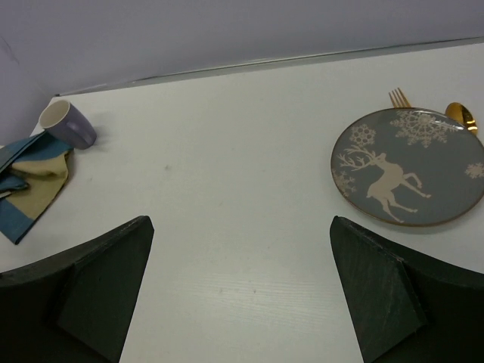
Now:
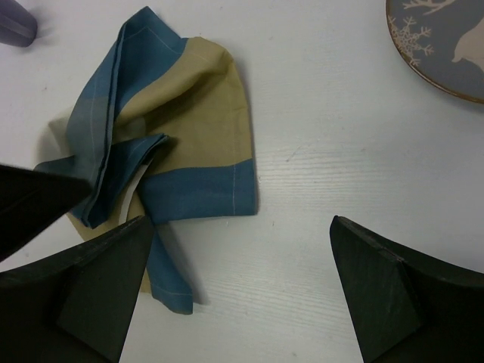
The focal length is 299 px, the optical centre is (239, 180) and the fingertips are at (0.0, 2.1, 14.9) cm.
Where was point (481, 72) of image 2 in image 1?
[381, 205]
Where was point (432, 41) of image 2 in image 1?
[355, 185]
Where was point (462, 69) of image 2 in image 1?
[371, 202]
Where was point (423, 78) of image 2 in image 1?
[350, 204]
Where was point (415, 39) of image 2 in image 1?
[346, 183]
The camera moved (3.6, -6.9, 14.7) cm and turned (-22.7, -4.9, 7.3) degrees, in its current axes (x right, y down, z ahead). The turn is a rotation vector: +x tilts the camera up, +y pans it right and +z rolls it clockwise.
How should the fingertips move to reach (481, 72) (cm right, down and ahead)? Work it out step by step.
In image 1: (381, 205)
Lens distortion: small
Corrected for the turn = (381, 205) rotated by (22.7, 4.9, -7.3) degrees = (418, 59)
Disparity in x = 418 - 481 = -63 px
Pixels from centre = 418 - 239 = 179 px
Depth = (focal length * move right - pixels from centre * move ahead) / disparity = (299 * 3.6 - 179 * 14.7) / (-63) = (1076.4 - 2631.3) / (-63) = -1554.9 / (-63) = 24.7 cm
Right of the camera: about 20.3 cm
Down from the camera: about -9.0 cm
From the fingertips = (right, down, depth) - fingertips = (20.3, -9.0, 24.7) - (0.0, 2.1, 14.9) = (20.3, -11.1, 9.8) cm
Is that point where the fingertips would close? no
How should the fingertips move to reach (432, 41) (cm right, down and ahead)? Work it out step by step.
In image 1: (355, 185)
Lens distortion: small
Corrected for the turn = (355, 185) rotated by (22.7, 4.9, -7.3) degrees = (389, 39)
Disparity in x = 389 - 432 = -43 px
Pixels from centre = 389 - 239 = 150 px
Depth = (focal length * move right - pixels from centre * move ahead) / disparity = (299 * 3.6 - 150 * 14.7) / (-43) = (1076.4 - 2205) / (-43) = -1128.6 / (-43) = 26.2 cm
Right of the camera: about 17.1 cm
Down from the camera: about -12.3 cm
From the fingertips = (right, down, depth) - fingertips = (17.1, -12.3, 26.2) - (0.0, 2.1, 14.9) = (17.1, -14.4, 11.3) cm
Is that point where the fingertips would close? no
